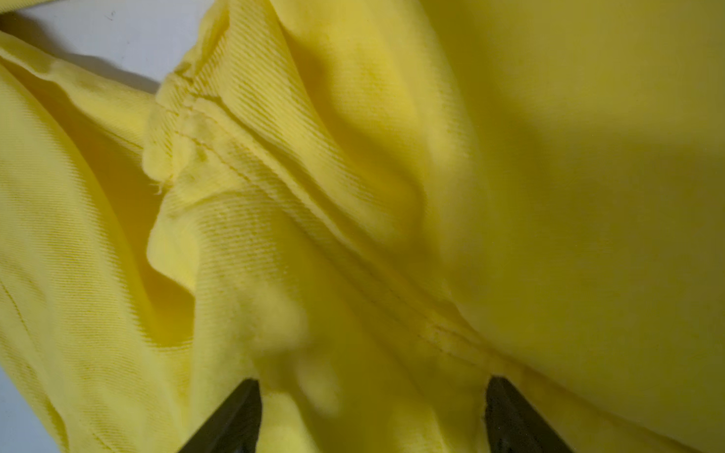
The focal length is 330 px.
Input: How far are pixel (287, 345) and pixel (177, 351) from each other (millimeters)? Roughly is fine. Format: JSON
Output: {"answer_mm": 70}
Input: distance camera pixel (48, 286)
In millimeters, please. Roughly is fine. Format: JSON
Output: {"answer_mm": 172}
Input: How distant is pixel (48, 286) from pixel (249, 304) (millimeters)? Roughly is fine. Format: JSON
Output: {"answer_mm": 145}
